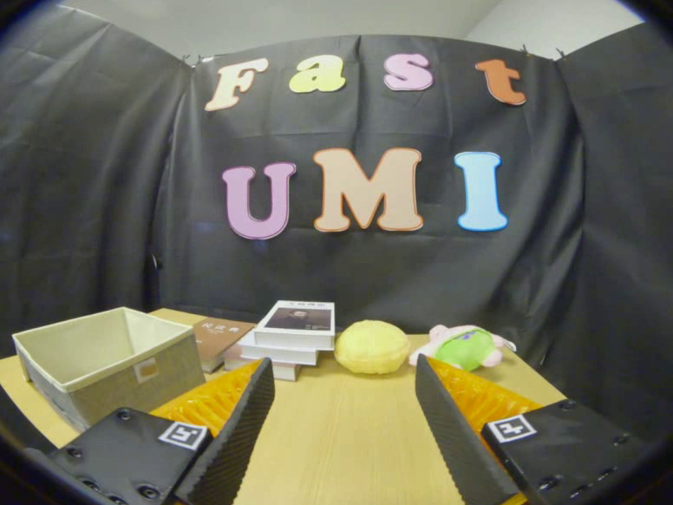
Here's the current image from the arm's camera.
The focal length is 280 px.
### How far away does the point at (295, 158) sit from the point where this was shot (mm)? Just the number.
1087

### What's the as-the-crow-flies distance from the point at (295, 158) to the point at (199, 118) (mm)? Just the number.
630

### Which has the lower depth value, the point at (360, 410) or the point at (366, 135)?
point at (360, 410)

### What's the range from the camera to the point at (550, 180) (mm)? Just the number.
840

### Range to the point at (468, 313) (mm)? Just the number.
940

